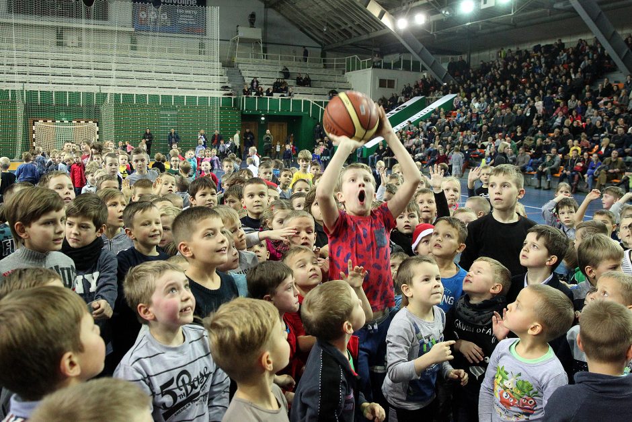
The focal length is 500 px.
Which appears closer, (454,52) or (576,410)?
(576,410)

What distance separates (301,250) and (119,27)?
26692 mm

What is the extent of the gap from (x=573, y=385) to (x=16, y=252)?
2988 mm

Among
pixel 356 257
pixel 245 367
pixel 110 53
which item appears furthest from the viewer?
pixel 110 53

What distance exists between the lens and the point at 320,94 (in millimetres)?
32156

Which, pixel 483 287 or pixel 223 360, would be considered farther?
pixel 483 287

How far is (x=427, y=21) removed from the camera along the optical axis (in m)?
25.6

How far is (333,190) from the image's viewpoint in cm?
290

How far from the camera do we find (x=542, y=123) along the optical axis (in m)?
19.3

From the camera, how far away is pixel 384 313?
3.18m

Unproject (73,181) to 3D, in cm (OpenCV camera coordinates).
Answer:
(-491, -60, 1017)

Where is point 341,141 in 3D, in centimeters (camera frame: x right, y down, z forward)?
(16, -43, 315)

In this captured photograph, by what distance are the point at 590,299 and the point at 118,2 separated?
1120 inches

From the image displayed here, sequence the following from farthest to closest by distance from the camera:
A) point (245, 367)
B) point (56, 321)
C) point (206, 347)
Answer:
point (206, 347) > point (245, 367) > point (56, 321)

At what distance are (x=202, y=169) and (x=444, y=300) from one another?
790cm

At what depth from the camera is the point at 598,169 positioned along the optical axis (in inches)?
600

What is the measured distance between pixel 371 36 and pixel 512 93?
10.5m

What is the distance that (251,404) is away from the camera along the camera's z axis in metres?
1.98

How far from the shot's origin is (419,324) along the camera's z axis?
2.96 meters

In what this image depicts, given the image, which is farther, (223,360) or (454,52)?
(454,52)

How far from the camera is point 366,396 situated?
283 centimetres

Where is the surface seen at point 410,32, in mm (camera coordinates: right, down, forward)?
(5141, -9696, 27328)

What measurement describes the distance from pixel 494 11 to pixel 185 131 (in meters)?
16.1
